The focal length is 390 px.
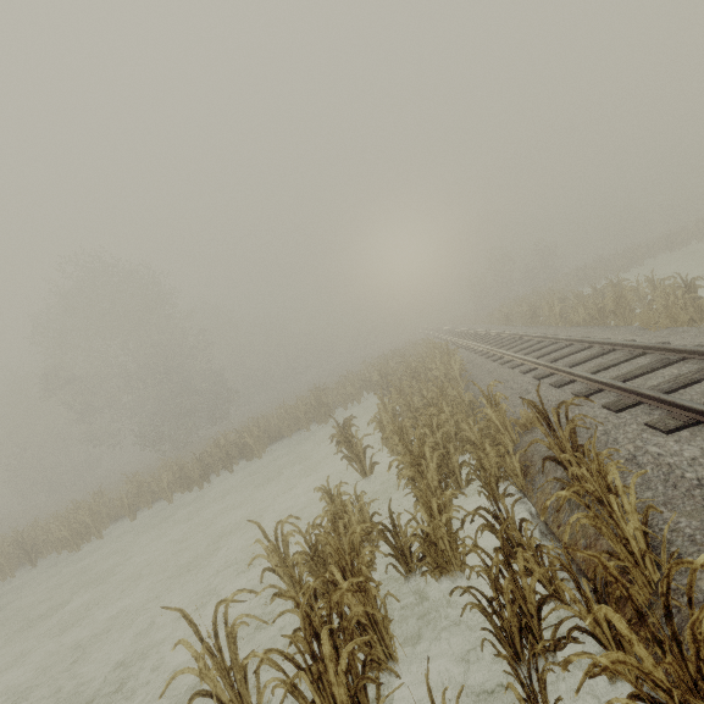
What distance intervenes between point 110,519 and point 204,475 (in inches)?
269

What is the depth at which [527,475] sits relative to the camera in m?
6.59

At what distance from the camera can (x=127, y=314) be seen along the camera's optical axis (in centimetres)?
3415

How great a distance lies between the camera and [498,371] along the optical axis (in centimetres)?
1305

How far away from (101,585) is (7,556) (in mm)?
9561

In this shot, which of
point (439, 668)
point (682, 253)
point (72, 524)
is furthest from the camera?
point (682, 253)

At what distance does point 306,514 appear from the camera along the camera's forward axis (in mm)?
10488

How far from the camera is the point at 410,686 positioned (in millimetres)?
4303

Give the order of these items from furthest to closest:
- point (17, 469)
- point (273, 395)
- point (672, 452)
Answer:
point (273, 395), point (17, 469), point (672, 452)

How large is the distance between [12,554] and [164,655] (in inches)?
719

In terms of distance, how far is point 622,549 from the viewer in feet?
11.0

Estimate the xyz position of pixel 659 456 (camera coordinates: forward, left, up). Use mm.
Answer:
(4770, -3824, -1314)

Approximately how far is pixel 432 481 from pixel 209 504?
1209 cm

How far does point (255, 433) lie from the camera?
1983 cm

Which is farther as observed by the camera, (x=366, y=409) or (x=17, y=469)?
(x=17, y=469)

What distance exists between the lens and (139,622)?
839 cm

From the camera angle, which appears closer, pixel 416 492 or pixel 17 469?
pixel 416 492

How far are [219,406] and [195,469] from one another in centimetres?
2189

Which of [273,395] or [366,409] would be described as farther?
[273,395]

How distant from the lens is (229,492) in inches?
636

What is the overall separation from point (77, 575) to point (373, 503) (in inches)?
470
